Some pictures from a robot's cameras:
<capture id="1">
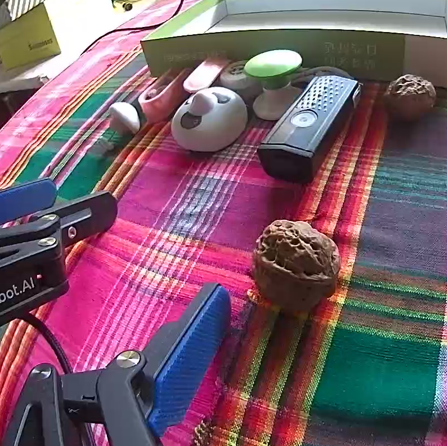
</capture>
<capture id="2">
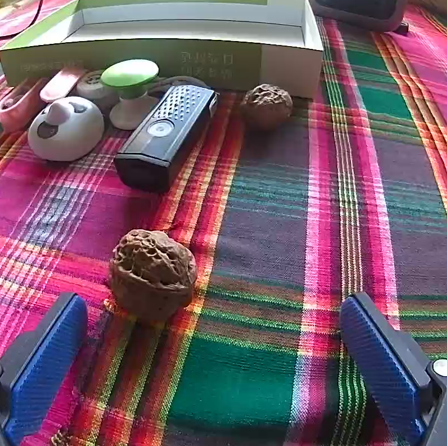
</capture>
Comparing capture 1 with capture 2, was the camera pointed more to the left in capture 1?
yes

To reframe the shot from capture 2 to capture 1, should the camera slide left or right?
left

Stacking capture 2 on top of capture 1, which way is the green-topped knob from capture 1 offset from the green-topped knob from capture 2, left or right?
right

